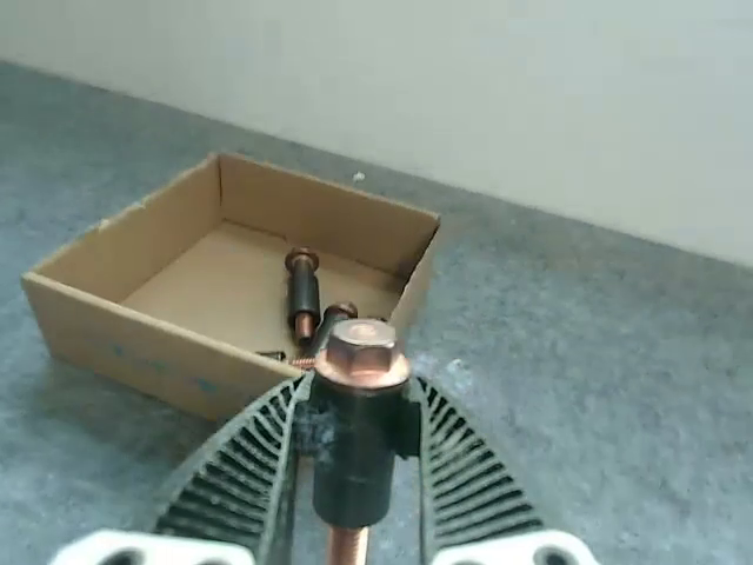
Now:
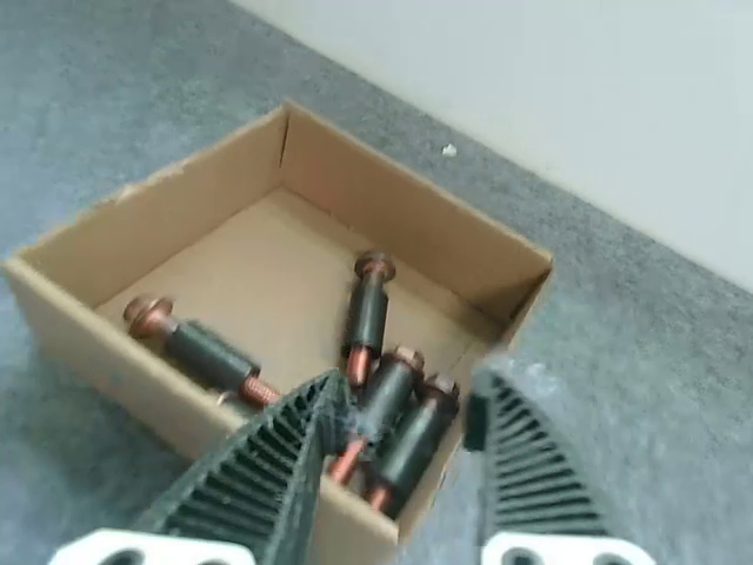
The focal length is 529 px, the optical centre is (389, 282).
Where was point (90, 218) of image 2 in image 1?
[78, 243]
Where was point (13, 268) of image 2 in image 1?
[29, 279]
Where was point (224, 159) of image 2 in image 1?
[174, 197]
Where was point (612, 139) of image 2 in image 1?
[483, 138]
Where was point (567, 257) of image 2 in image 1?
[468, 231]
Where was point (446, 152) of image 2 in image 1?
[356, 177]
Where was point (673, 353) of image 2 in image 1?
[566, 283]
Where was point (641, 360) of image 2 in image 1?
[540, 292]
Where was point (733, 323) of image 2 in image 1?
[614, 255]
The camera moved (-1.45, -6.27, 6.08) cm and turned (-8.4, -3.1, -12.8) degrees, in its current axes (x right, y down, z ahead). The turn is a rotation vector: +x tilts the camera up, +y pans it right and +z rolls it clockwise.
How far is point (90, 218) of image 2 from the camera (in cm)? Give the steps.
Match in image 1: (78, 243)
Lens distortion: small
Corrected for the turn = (78, 243) rotated by (8.4, 3.1, 12.8) degrees = (131, 101)
Parallax in y = 101 - 218 = -117 px
Pixels from centre = 101 - 282 = -181 px
Depth = (focal length * move down - pixels from centre * move ahead) / parallax = (529 * (-6.27) - (-181) * 6.08) / (-117) = (-3316.83 - (-1100.48)) / (-117) = -2216.35 / (-117) = 18.9 cm
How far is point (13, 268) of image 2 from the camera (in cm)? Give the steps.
Match in image 1: (29, 279)
Lens distortion: small
Corrected for the turn = (29, 279) rotated by (8.4, 3.1, 12.8) degrees = (80, 127)
Parallax in y = 127 - 268 = -141 px
Pixels from centre = 127 - 282 = -155 px
Depth = (focal length * move down - pixels from centre * move ahead) / parallax = (529 * (-6.27) - (-155) * 6.08) / (-141) = (-3316.83 - (-942.4)) / (-141) = -2374.43 / (-141) = 16.8 cm
